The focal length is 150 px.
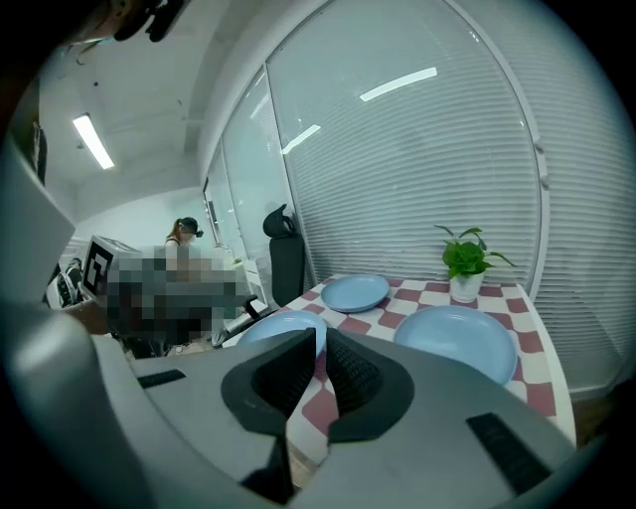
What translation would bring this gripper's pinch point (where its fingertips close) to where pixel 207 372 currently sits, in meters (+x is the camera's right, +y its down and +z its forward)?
(-0.038, -0.006, -0.065)

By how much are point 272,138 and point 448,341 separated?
1261mm

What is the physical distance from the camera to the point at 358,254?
2.337 ft

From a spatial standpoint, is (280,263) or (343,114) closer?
(343,114)

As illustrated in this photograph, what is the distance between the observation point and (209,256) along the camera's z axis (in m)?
1.88

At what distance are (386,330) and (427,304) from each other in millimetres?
162

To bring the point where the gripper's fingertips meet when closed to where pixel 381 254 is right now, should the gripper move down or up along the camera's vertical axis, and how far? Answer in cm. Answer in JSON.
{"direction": "up", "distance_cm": 4.5}

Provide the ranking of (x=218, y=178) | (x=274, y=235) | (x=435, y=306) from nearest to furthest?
(x=435, y=306)
(x=274, y=235)
(x=218, y=178)

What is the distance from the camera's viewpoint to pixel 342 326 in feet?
1.28

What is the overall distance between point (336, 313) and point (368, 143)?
652mm

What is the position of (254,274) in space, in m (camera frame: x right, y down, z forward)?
(-0.576, 0.195, 1.268)

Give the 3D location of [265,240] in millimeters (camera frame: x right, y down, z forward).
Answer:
(-468, -114, 1262)

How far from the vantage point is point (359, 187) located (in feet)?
1.98

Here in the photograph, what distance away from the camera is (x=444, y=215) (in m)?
0.42

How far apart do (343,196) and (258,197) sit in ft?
2.61

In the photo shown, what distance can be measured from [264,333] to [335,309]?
227mm

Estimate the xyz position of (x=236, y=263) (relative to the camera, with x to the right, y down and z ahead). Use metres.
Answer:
(-1.030, 0.135, 1.709)

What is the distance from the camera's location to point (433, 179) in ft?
1.33

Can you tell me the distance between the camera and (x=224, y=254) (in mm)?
1880

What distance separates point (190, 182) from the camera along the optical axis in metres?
2.57

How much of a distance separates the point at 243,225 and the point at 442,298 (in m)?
1.71

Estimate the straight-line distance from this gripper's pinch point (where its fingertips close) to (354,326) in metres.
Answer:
0.33

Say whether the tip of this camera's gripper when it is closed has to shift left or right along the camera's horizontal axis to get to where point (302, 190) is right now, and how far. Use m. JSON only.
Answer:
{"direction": "left", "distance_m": 0.090}

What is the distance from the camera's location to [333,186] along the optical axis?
68.5cm

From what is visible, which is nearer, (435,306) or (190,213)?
(435,306)

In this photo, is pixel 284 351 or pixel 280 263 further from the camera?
pixel 280 263

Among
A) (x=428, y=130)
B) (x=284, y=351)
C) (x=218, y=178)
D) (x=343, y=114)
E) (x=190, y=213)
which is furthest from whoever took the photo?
(x=190, y=213)
